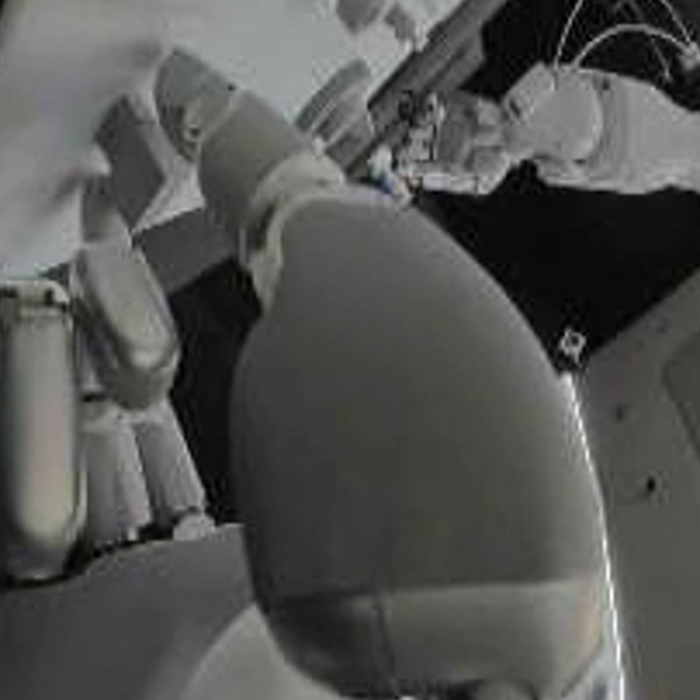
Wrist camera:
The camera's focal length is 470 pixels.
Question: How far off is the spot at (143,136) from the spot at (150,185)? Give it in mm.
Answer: 11 mm

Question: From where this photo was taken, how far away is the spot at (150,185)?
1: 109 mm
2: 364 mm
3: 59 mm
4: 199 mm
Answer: 1

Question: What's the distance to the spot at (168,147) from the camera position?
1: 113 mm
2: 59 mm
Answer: 1

